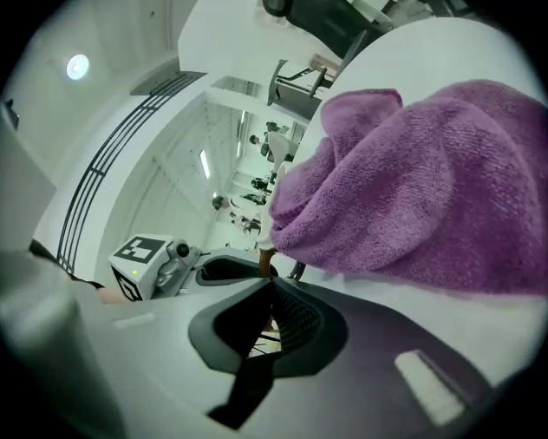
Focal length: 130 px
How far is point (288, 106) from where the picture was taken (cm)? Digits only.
160.6
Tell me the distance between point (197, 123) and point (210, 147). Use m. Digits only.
1.203
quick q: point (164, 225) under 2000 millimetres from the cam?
Nope.
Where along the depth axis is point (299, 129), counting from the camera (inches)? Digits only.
90.3
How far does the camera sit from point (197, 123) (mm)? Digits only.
2476
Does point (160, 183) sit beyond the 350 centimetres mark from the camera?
Nope.
